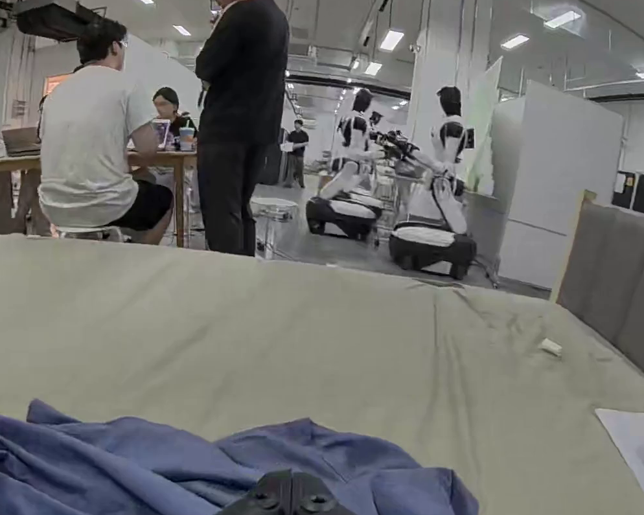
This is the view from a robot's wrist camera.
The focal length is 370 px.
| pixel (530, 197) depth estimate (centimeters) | 277.9 |
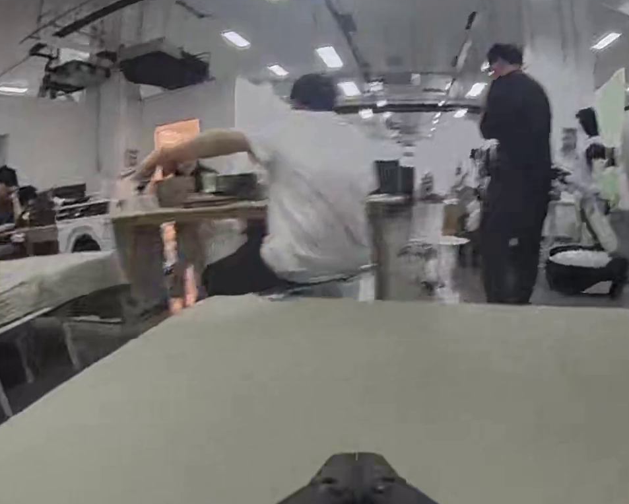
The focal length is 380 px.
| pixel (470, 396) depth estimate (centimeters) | 55.5 |
